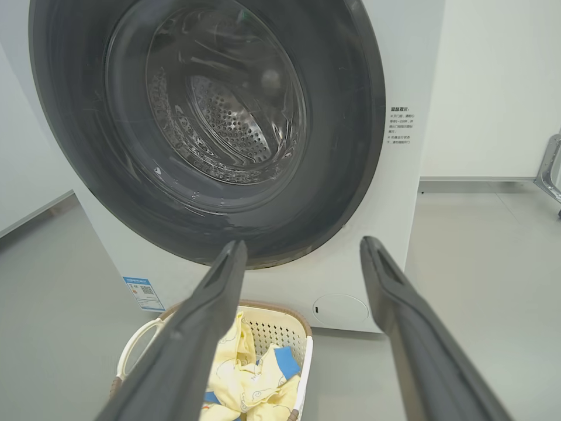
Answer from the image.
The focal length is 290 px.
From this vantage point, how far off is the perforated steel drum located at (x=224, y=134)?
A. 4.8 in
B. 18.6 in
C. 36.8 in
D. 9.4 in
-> B. 18.6 in
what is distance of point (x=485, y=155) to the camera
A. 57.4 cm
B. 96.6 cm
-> B. 96.6 cm
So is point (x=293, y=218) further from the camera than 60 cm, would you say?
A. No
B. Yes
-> A. No
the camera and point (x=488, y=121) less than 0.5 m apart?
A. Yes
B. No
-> B. No
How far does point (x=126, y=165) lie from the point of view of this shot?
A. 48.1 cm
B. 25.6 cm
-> A. 48.1 cm
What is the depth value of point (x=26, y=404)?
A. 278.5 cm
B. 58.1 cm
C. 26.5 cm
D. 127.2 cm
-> B. 58.1 cm
